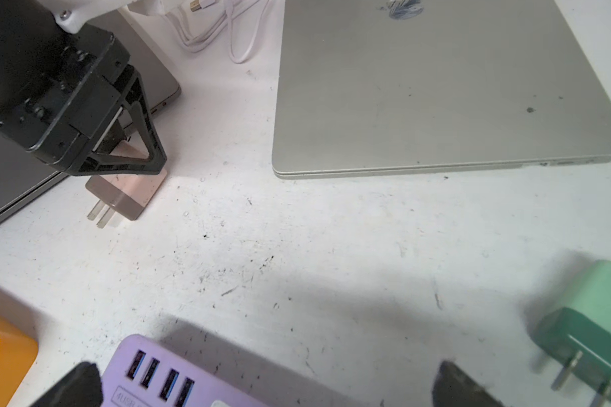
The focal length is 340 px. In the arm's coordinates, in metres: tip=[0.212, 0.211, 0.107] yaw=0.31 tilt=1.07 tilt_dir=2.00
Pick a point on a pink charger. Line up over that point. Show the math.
Pink charger: at (127, 194)
Spot straight below the gripper: (302, 403)
Error right in the picture ~ -0.118 m
Error up in the picture ~ 0.122 m
Picture right, in the arm's axes = (cos(yaw), sin(yaw)) = (cos(0.31), sin(0.31)) = (0.952, 0.305)
Picture up, in the arm's axes = (-sin(yaw), cos(yaw)) = (-0.305, 0.952)
Move = error right * picture right + error up * picture up = -0.118 * (0.952, 0.305) + 0.122 * (-0.305, 0.952) = (-0.150, 0.080) m
New position = tip + move = (0.212, 0.211) + (-0.150, 0.080) = (0.062, 0.291) m
Length of the move = sqrt((-0.150)**2 + 0.080**2) = 0.170 m
Lined up to begin with (within 0.02 m)? 0.170 >= 0.02, so no
